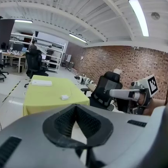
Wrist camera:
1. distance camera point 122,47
Its depth is about 203 centimetres.
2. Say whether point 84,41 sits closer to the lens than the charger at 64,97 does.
no
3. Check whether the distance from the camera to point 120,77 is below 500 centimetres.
yes
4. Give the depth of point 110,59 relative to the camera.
The camera is 254 centimetres from point 110,59.
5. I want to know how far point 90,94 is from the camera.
Depth: 254 centimetres.
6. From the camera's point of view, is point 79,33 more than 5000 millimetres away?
no
